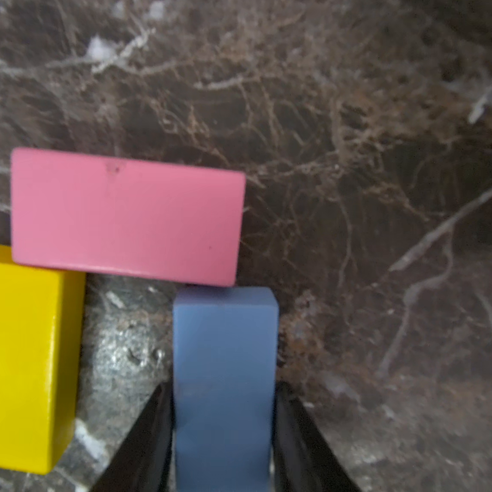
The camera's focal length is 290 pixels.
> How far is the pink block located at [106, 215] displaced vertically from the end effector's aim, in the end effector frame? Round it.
Up: 6cm
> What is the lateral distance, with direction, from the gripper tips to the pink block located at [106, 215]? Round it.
Left: 3cm
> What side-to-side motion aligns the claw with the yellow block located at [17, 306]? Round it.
Left: 6cm
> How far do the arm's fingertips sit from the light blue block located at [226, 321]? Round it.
3cm
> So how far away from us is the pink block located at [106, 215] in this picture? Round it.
8cm
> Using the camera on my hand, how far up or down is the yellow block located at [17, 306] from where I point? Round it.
Up: 4cm
